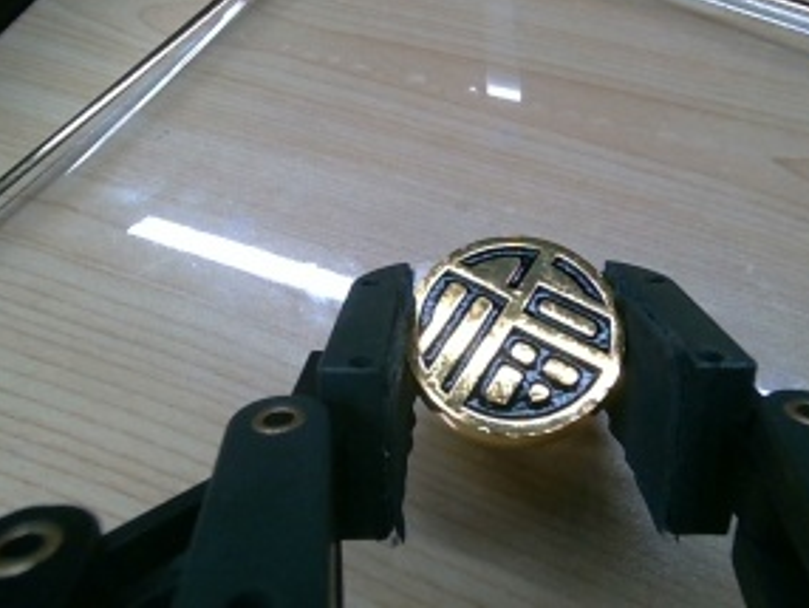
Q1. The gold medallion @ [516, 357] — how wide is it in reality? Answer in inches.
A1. 1.1 inches

